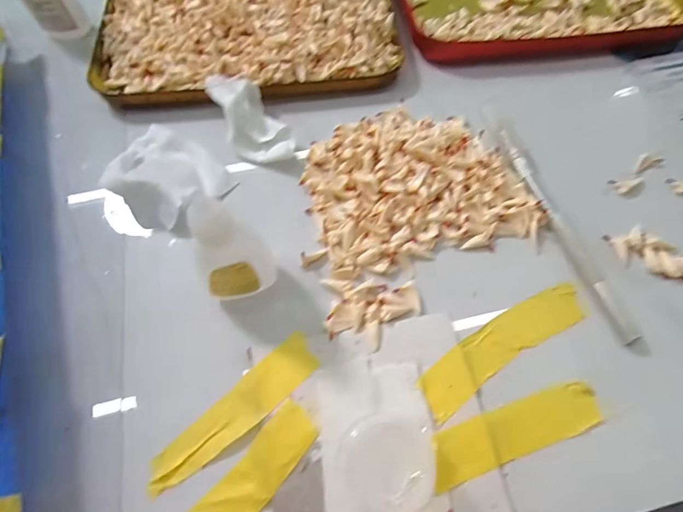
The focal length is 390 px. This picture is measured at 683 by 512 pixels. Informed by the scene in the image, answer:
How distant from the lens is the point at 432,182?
214 mm

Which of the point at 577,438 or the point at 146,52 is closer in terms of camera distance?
the point at 577,438

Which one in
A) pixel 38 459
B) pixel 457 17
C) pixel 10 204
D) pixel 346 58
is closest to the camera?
pixel 38 459

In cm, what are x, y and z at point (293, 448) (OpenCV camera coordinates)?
(-2.0, 8.0, 16.3)

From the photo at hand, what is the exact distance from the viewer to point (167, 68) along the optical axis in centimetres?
24.8

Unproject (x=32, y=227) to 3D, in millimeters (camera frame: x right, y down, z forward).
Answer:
(-161, -15, 205)

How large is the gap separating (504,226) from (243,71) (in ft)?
0.601

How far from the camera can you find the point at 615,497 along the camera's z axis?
0.159m

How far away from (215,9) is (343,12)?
0.282 feet

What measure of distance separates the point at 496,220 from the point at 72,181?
0.243m

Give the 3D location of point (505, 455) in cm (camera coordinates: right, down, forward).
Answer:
(6.8, 8.3, 16.3)

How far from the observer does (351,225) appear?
0.674ft

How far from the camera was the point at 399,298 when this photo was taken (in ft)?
0.629

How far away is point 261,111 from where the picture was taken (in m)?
0.240

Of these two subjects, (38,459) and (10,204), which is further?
(10,204)

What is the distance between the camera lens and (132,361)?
0.604 feet

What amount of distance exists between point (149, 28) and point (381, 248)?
22.5 centimetres

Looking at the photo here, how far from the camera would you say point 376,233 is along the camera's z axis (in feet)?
0.679

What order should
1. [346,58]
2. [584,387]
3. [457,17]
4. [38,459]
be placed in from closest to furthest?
[38,459], [584,387], [346,58], [457,17]

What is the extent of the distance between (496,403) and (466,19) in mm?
256

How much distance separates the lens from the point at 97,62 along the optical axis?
258mm

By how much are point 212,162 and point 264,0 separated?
0.422 feet

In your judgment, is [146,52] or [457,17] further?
[457,17]
